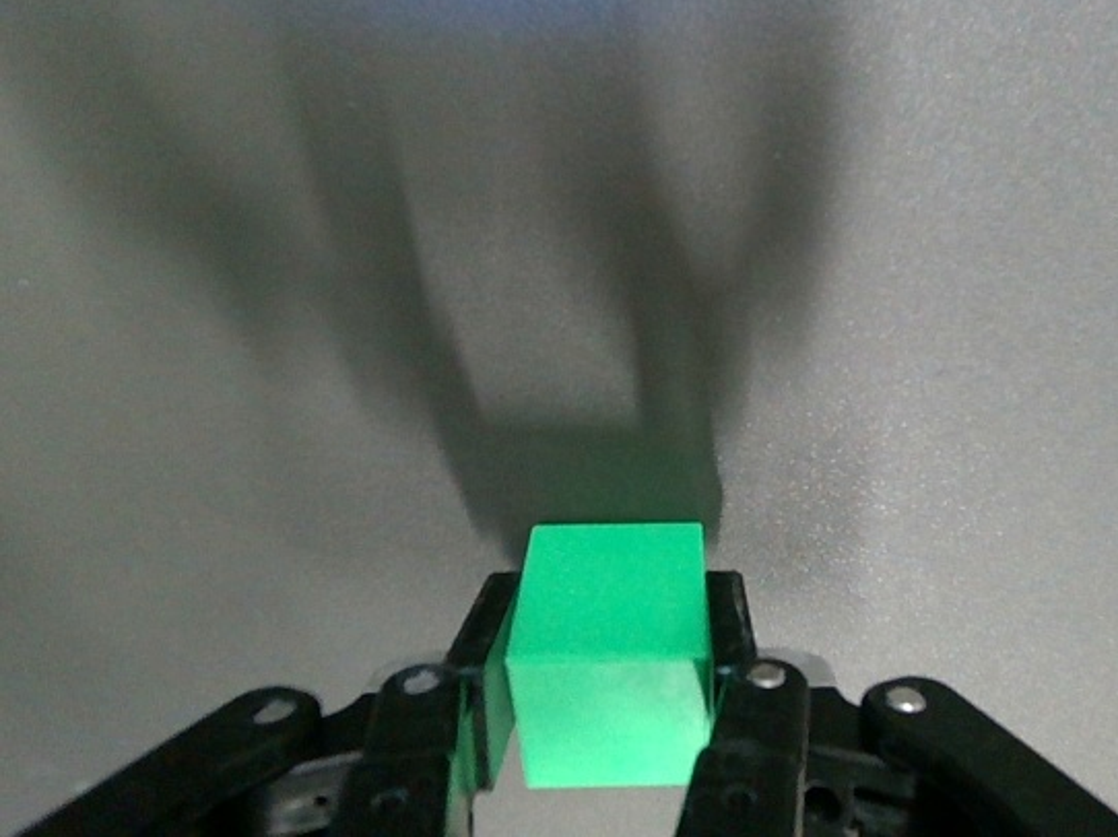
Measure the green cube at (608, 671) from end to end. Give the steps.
Real span: about 4.7 cm
Edge pixels: (608, 524), (608, 784)
Span in the image = 784 - 524 = 260 px
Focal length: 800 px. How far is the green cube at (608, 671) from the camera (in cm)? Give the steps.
Distance from the camera = focal length * real span / span in the image = 800 * 4.7 / 260 = 14.5 cm
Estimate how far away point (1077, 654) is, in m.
0.174
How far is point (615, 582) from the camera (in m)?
0.148
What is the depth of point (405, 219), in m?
0.134
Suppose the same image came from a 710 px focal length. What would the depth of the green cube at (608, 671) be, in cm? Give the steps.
Distance from the camera = focal length * real span / span in the image = 710 * 4.7 / 260 = 12.8 cm
